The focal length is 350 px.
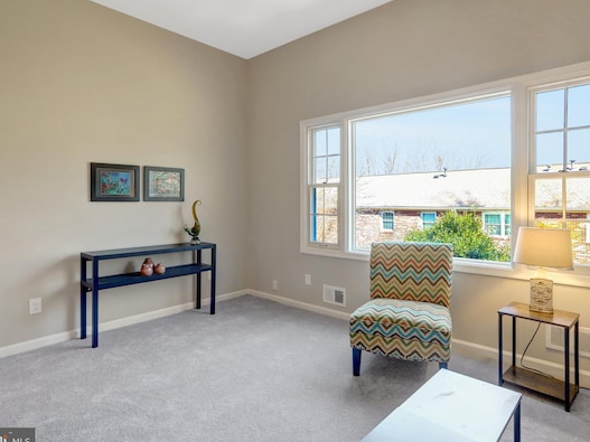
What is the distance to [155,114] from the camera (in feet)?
12.6

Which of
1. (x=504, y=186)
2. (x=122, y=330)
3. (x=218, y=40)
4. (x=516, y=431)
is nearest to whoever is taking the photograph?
(x=516, y=431)

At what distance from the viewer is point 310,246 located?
13.4 feet

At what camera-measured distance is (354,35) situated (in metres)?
3.54

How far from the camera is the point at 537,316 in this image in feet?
7.15

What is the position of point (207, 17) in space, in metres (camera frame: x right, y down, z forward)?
(-0.89, -2.11, 3.63)

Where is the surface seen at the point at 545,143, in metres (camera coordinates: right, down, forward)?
(1.85, -0.57, 2.46)

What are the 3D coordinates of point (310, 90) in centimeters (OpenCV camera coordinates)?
(19, -151, 399)

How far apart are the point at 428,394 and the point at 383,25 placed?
320 cm

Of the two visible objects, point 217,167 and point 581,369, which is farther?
point 217,167

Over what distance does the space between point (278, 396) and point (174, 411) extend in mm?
625

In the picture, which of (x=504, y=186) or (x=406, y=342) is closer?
(x=406, y=342)

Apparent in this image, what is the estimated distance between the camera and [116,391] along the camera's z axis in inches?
94.5

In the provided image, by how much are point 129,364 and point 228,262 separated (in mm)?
1903

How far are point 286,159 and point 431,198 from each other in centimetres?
182

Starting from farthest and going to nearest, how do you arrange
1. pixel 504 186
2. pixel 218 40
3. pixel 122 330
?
pixel 218 40, pixel 122 330, pixel 504 186

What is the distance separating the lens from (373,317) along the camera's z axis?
2.44 m

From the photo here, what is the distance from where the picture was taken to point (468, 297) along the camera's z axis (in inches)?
111

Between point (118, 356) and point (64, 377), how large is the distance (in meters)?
0.40

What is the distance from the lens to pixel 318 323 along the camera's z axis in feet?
11.8

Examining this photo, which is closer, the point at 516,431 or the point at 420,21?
the point at 516,431

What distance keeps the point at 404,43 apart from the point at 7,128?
3.47m

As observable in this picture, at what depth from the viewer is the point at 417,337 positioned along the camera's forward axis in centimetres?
231
